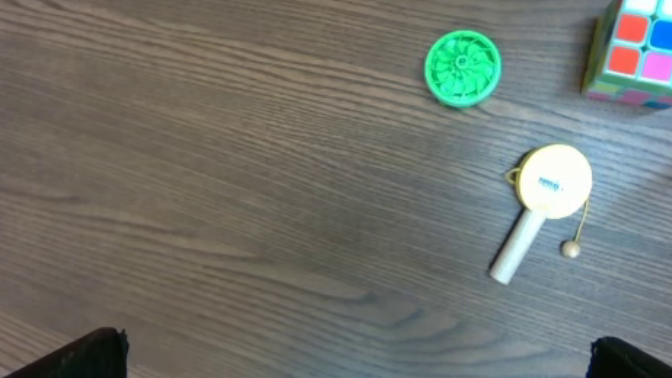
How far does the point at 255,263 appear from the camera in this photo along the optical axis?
0.379 m

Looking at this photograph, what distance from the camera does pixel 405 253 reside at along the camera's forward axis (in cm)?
34.9

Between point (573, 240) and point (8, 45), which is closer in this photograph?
point (573, 240)

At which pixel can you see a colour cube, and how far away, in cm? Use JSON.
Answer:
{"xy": [659, 44], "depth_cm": 25.7}

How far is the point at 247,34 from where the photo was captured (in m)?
0.383

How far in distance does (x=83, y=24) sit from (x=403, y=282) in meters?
0.352

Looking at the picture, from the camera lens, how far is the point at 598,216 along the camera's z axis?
1.035 ft

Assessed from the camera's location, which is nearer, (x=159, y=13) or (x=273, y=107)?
(x=273, y=107)

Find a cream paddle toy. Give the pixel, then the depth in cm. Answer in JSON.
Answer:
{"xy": [544, 199], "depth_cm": 30.9}

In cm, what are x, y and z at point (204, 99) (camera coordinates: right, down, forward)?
(-10.6, -7.3, 39.2)

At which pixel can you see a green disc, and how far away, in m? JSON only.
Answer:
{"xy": [462, 67], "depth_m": 0.318}

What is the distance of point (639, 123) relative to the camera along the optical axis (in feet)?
1.017

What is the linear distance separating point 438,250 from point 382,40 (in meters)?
0.162

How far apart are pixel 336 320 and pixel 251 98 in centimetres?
18.5

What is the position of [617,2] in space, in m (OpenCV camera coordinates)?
(0.170, -0.113, 0.274)

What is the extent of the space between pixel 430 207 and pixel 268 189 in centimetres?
12.7

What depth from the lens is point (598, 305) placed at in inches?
12.40

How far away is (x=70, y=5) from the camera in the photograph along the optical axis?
1.401ft

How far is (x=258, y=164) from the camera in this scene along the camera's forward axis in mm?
379

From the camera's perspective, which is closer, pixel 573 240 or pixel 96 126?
pixel 573 240
